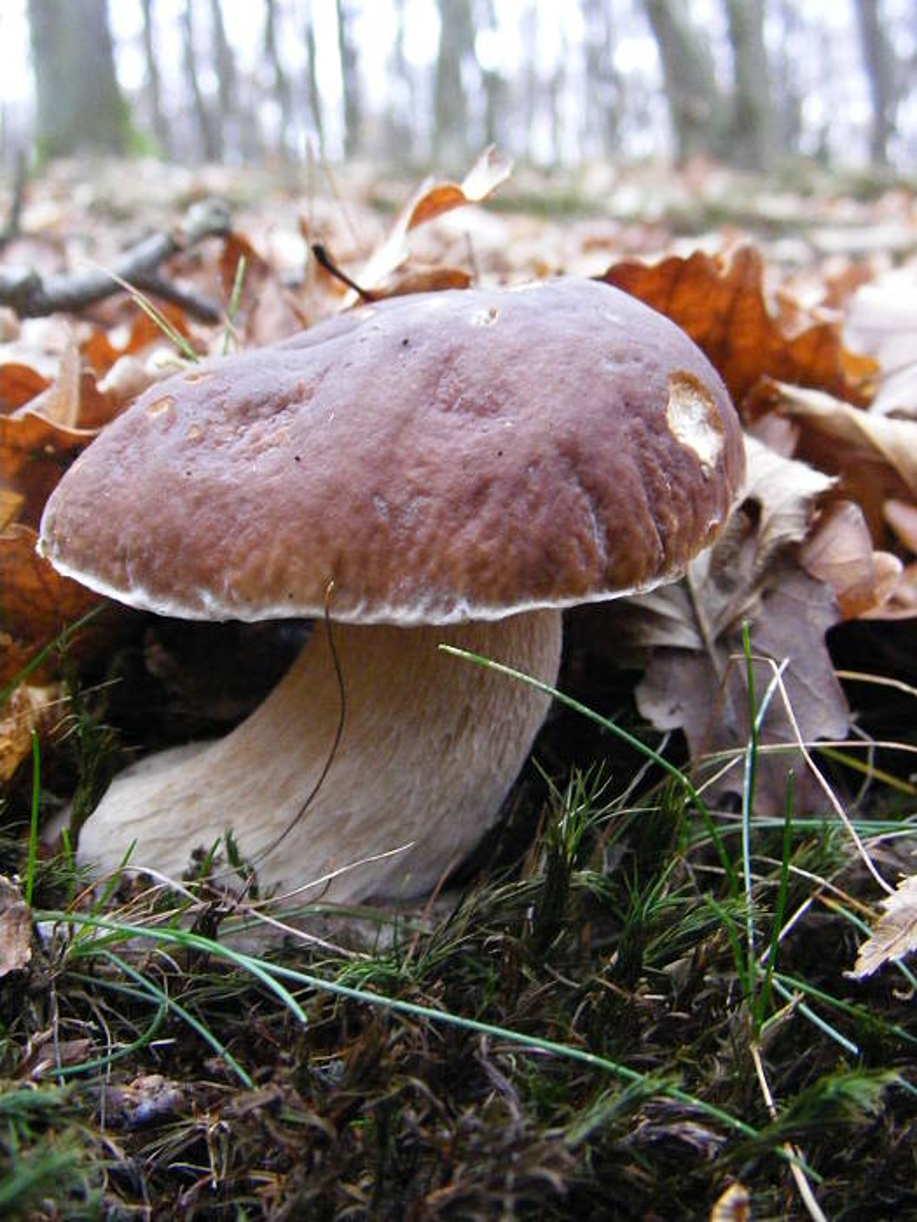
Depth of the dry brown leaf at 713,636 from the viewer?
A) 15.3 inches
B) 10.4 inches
B) 10.4 inches
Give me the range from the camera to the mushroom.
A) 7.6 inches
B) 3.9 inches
A) 7.6 inches
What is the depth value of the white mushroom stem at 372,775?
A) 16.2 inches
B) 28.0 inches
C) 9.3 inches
C) 9.3 inches
